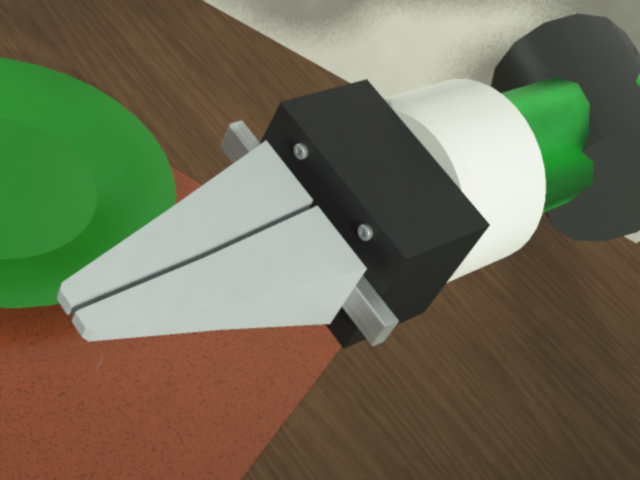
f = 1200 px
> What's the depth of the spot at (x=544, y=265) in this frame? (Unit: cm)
73.1
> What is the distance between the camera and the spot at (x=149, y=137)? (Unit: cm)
68.6
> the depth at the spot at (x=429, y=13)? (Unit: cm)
75.3
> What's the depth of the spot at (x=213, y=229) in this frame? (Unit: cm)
35.2
